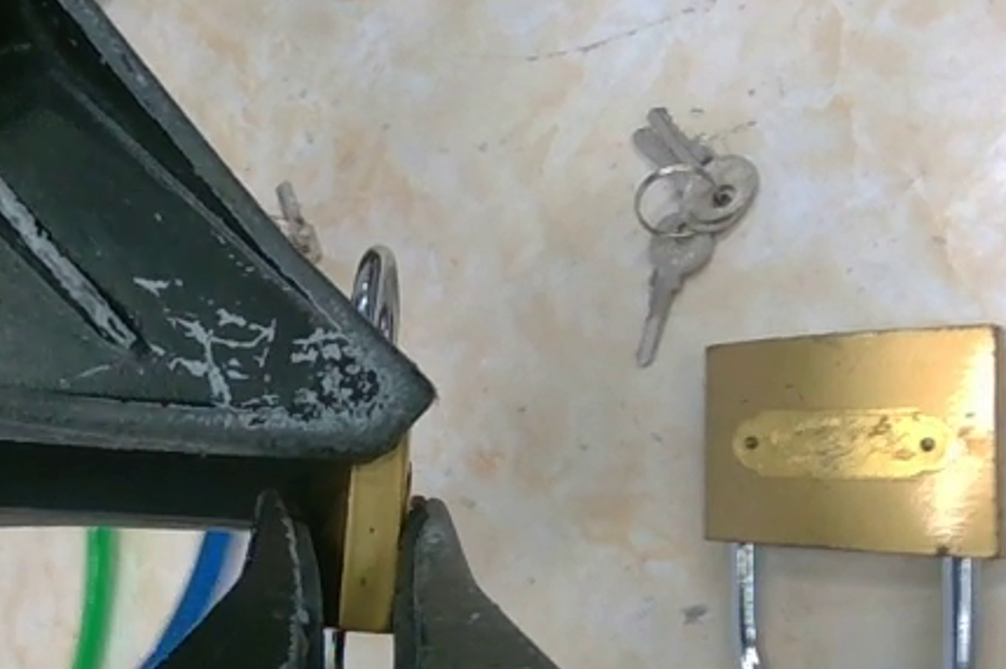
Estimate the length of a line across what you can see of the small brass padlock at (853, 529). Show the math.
True size ≈ 6.4 cm
Endpoints: (707, 529), (1000, 529)
Size in the image = 1000 - 707 = 293 px
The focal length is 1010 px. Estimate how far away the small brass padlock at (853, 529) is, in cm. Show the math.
Distance = focal length × true size / size in the image = 1010 × 6.4 / 293 = 22.1 cm
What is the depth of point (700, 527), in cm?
27.2
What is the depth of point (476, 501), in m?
0.329
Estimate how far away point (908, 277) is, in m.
0.239
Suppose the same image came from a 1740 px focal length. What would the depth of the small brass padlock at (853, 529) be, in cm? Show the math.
Distance = focal length × true size / size in the image = 1740 × 6.4 / 293 = 38.0 cm
